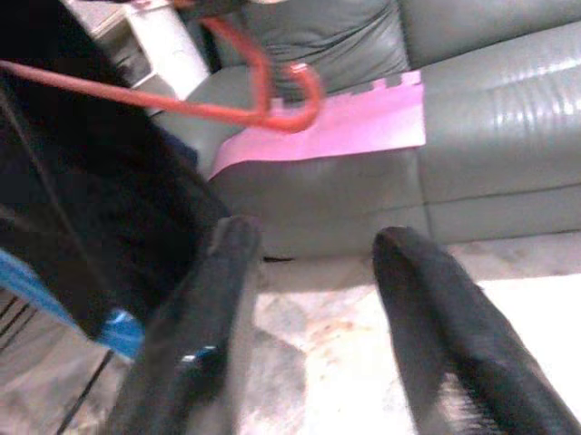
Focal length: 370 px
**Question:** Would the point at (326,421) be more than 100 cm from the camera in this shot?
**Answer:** no

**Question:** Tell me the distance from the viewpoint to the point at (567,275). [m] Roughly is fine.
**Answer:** 0.88 m

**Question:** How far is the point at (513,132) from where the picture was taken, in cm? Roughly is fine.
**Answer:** 76 cm

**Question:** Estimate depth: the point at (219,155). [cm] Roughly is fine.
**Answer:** 103 cm

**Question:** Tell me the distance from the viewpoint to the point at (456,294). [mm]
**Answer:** 65 mm

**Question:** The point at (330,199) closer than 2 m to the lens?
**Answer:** yes

